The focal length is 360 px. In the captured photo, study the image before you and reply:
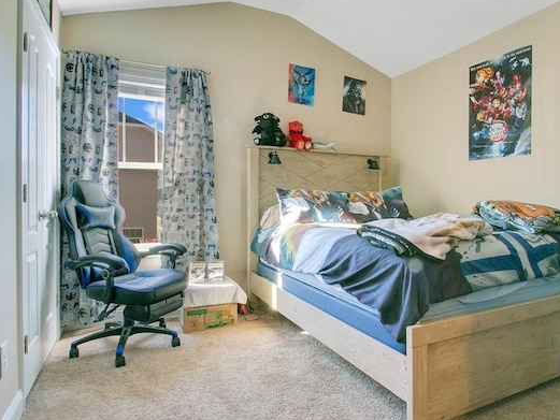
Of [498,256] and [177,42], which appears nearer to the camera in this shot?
[498,256]

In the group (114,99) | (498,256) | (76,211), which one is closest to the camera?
(498,256)

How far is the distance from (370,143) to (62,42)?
9.85ft

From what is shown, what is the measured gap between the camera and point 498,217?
2187mm

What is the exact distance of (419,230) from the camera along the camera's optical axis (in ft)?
5.34

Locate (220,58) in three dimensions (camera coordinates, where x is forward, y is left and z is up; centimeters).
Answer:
(343, 55, 143)

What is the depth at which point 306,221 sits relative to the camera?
2933mm

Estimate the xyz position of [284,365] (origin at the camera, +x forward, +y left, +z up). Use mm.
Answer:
(2204, -31, -945)

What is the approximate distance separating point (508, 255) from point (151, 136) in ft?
9.75

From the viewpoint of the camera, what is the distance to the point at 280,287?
9.13 ft

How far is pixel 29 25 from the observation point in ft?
6.42

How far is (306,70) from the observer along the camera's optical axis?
3.76m

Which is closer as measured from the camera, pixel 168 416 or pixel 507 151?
pixel 168 416

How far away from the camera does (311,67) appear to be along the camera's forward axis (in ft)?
12.4

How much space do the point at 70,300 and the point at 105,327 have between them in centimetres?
38

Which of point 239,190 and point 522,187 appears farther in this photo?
point 239,190

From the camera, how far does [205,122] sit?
328 cm

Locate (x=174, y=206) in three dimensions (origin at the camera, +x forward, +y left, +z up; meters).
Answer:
(3.20, 0.91, 0.03)

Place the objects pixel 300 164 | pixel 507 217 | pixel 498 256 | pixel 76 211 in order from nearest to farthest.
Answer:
pixel 498 256 → pixel 507 217 → pixel 76 211 → pixel 300 164

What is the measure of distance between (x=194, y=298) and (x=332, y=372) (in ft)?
4.09

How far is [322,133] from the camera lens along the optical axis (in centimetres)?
384

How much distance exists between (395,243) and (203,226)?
2089 mm

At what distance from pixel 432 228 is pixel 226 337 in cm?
176
